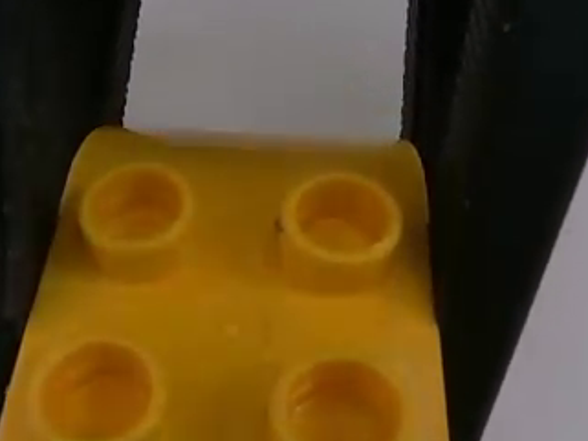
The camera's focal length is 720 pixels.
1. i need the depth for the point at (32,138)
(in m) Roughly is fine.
0.06 m
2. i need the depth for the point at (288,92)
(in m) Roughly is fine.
0.16 m
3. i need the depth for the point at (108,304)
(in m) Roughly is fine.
0.06 m
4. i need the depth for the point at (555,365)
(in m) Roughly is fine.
0.12 m
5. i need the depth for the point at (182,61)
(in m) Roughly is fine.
0.16 m
